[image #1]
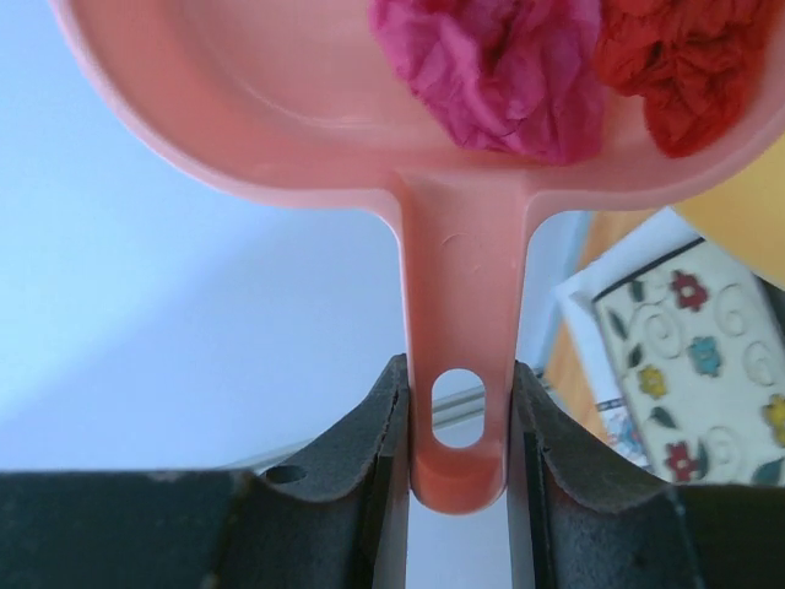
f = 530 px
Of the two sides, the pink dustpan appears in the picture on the left.
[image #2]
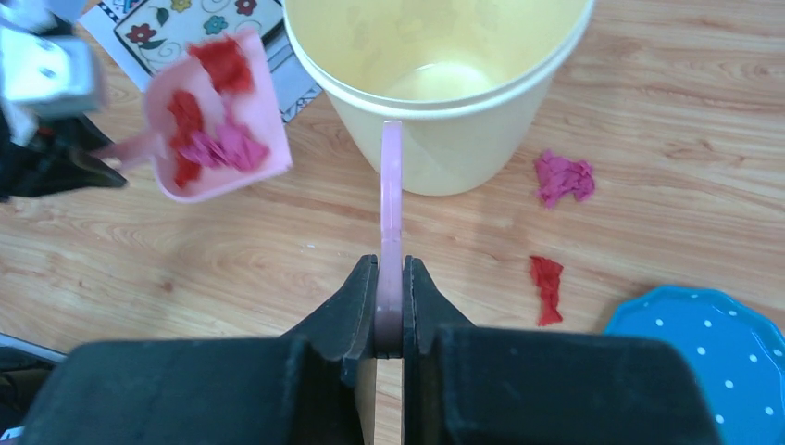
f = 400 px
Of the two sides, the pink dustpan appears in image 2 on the left.
